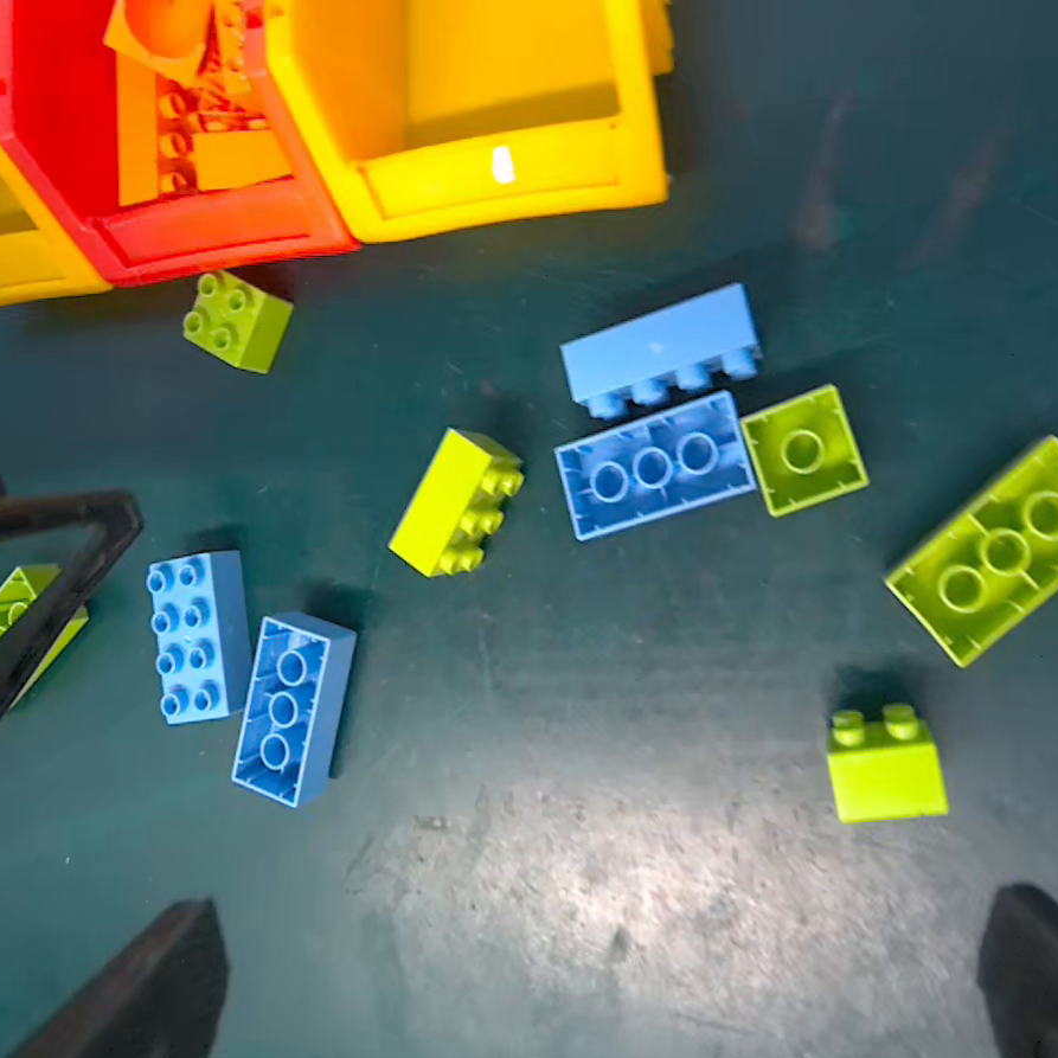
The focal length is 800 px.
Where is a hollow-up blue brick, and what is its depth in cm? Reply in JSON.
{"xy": [691, 340], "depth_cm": 26.4}
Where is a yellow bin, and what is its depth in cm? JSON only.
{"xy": [469, 29], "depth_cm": 32.2}
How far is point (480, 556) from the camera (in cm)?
31.0
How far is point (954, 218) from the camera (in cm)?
26.9
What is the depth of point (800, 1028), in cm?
27.5
